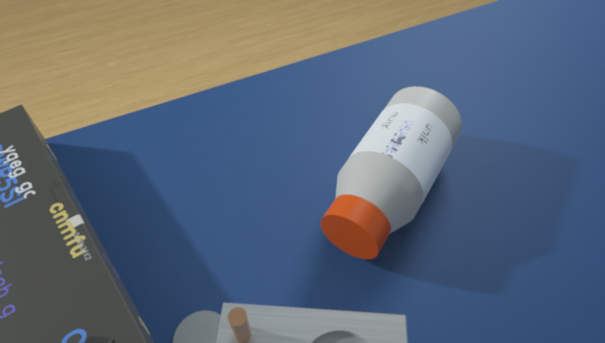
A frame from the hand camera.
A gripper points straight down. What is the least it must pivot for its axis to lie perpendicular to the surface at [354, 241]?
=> 90°.
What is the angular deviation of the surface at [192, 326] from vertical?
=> 90°.
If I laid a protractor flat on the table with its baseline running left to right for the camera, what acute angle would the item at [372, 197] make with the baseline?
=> 58°.
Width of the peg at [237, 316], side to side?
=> 6 millimeters.
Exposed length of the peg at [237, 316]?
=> 18 millimeters.
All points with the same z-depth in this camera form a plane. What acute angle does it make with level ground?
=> 37°.
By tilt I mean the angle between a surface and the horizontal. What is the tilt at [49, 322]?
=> 0°.
